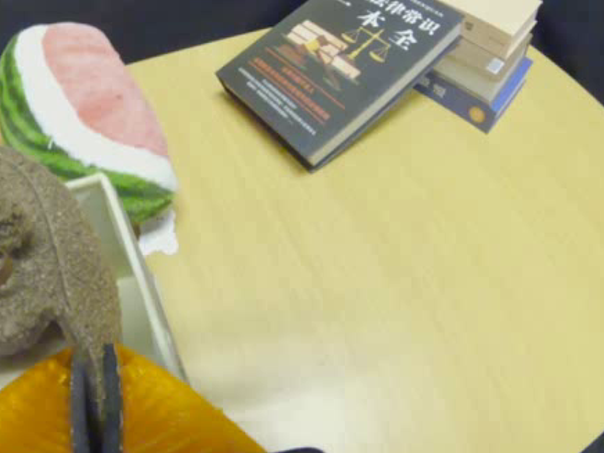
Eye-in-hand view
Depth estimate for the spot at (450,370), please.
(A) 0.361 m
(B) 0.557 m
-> A
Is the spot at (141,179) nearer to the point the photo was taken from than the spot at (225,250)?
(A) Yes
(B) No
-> A
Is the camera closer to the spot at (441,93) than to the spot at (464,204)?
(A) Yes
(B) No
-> B
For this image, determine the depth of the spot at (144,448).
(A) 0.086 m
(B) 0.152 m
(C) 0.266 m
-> A
